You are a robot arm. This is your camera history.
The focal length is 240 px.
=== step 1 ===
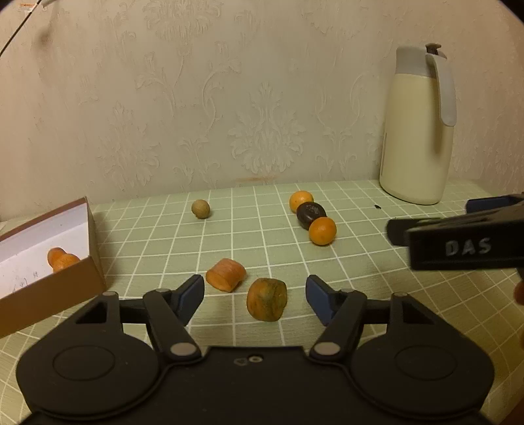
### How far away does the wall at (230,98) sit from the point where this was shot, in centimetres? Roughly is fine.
37

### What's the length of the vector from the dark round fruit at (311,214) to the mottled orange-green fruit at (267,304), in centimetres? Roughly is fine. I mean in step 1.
15

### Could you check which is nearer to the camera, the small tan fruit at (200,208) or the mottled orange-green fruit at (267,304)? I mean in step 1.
mottled orange-green fruit

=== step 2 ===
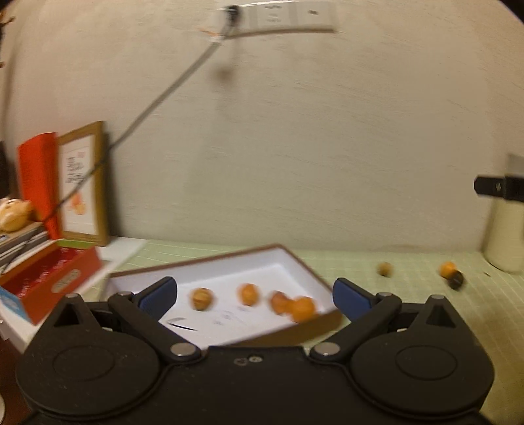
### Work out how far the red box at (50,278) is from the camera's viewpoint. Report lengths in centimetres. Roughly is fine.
32

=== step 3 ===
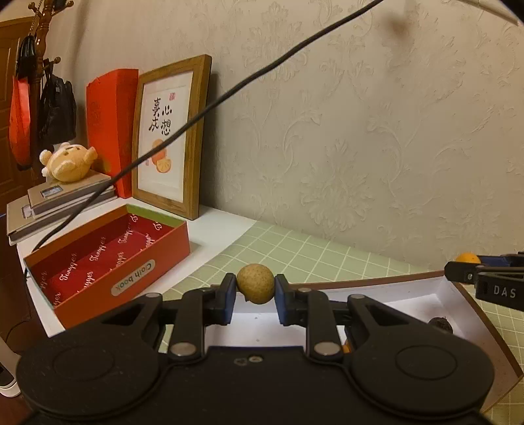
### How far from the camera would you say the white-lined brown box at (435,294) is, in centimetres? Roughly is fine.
28

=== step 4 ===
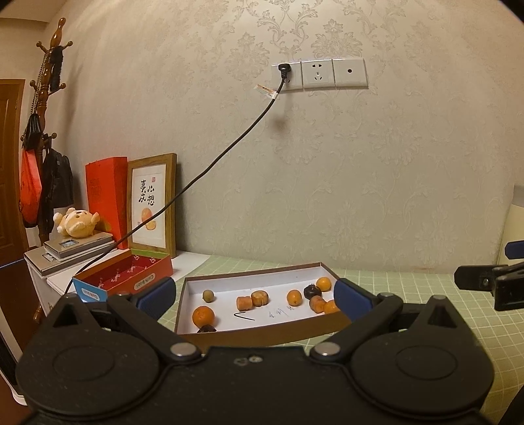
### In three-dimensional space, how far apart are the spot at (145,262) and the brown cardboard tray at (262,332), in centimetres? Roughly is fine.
48

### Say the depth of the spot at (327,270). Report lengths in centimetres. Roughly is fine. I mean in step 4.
55

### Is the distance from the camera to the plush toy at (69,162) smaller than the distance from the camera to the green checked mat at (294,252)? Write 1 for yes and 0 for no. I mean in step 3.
0

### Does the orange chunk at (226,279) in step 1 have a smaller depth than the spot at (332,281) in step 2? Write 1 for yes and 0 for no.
1

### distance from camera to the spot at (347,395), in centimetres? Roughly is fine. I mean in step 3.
4

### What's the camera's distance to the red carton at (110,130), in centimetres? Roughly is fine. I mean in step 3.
55

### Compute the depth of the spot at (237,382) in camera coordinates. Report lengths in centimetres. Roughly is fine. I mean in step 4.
5

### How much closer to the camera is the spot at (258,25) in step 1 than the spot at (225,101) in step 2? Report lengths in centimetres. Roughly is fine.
17

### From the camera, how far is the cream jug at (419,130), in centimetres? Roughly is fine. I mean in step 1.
29

